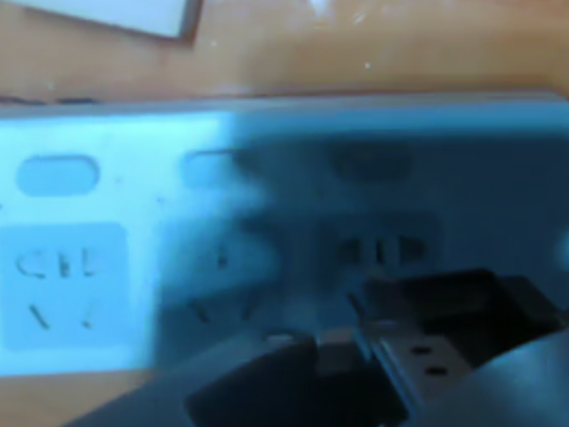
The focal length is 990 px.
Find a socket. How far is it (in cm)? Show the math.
Pixel: (64, 266)
Opposite edges: (1, 288), (128, 284)
Size in the image = √((128 - 1)² + (288 - 284)²) = 127 px
True size ≈ 3.4 cm
Depth = focal length · true size / size in the image = 990 · 3.4 / 127 = 26.5 cm
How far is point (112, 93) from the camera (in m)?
0.29
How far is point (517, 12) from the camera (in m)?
0.29
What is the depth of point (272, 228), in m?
0.26
